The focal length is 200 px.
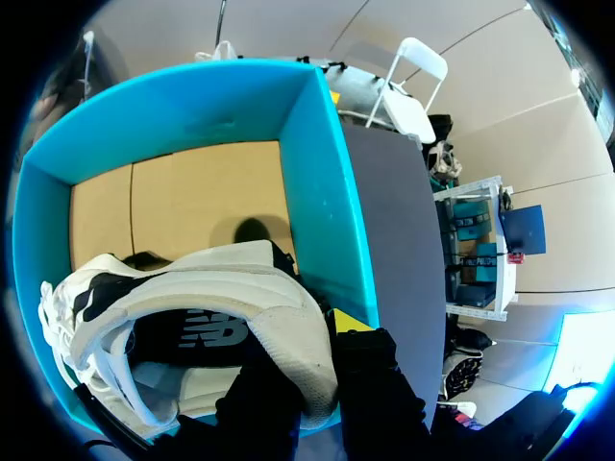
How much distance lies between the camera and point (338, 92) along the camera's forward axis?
1.336 meters

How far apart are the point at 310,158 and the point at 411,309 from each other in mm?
318

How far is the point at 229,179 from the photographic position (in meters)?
0.222

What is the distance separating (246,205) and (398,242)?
0.817 feet

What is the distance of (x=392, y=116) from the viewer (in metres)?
0.891

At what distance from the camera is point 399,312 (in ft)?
1.052

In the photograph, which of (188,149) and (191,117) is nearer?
(191,117)

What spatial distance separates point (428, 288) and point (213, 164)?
0.423m

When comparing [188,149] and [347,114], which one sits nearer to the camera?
[188,149]

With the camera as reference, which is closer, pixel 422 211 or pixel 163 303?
pixel 163 303

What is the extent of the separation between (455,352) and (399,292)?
3.874 ft

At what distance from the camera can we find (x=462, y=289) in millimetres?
1016

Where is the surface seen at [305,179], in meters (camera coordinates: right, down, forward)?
(-0.015, -0.055, 0.189)

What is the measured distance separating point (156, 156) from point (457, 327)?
1.689 metres

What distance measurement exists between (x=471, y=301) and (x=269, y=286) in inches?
52.24

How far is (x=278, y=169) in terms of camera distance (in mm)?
249

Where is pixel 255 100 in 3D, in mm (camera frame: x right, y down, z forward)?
(-64, -132, 157)

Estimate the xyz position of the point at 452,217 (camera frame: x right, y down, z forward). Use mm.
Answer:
(826, -117, 1083)

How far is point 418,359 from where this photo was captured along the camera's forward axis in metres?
0.339

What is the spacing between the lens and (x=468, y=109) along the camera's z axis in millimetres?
1261

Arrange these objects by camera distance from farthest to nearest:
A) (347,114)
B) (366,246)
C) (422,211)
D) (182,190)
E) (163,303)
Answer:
(347,114) → (422,211) → (182,190) → (366,246) → (163,303)

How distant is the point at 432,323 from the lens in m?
0.361

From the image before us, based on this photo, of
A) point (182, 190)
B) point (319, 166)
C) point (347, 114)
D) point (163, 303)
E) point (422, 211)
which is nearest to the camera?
point (163, 303)
